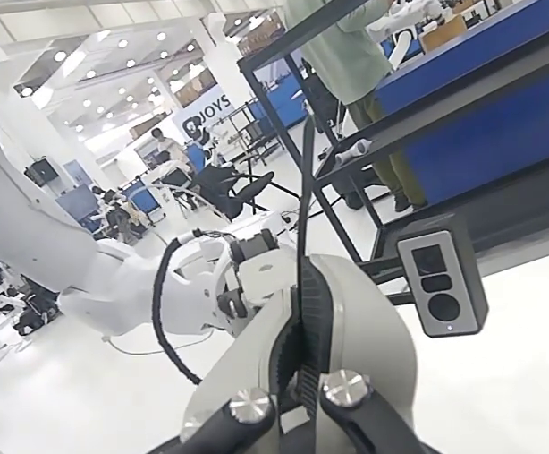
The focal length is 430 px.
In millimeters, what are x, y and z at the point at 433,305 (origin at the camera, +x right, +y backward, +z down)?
(89, -229, 42)

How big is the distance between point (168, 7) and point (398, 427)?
22.849 ft

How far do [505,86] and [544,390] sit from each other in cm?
81.4

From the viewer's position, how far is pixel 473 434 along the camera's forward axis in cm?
35.3

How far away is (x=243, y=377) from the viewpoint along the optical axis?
0.093 meters

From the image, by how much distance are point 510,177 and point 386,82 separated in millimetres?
552

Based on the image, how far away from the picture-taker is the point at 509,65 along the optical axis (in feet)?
3.737

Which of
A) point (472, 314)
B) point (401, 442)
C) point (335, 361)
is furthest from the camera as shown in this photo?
point (472, 314)

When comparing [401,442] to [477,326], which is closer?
[401,442]

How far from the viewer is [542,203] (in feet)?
3.707

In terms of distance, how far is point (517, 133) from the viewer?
1.366 metres

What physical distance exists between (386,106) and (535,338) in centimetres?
129.6

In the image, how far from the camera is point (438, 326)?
0.753ft

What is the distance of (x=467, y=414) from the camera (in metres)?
0.375

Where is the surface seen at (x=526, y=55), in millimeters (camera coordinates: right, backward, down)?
(643, -1113, -432)

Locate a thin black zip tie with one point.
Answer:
[307,191]

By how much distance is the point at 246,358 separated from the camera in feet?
0.322

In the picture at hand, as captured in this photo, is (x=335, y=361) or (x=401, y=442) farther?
(x=335, y=361)
